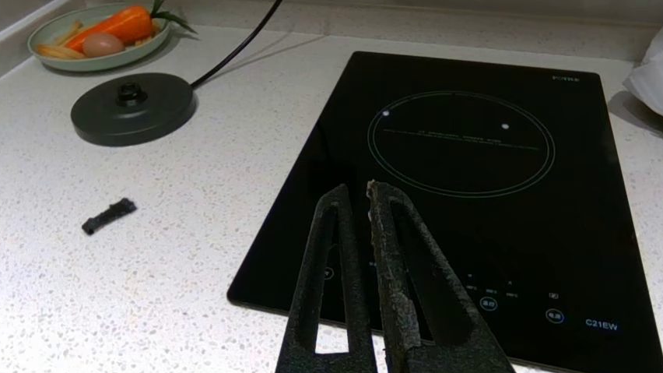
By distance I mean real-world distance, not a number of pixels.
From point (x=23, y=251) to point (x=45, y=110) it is 24.9 centimeters.
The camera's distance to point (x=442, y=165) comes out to 49.9 centimeters.
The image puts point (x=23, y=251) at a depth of 43.4 centimeters.
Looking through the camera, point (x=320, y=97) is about 61.4 centimeters away.
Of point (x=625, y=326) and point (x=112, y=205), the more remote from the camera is point (x=112, y=205).
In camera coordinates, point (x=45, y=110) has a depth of 61.5 centimeters.
